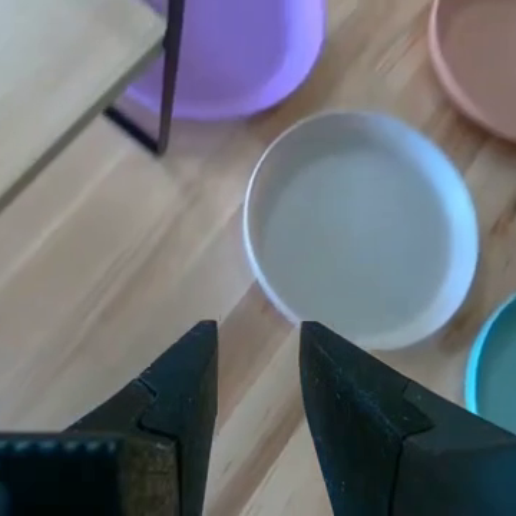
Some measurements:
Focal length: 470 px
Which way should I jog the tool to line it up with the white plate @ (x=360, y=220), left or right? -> right
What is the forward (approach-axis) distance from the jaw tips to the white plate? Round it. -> 0.26 meters
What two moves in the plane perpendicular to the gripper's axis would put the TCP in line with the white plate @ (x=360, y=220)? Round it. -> right by 0.10 meters, then down by 0.04 meters
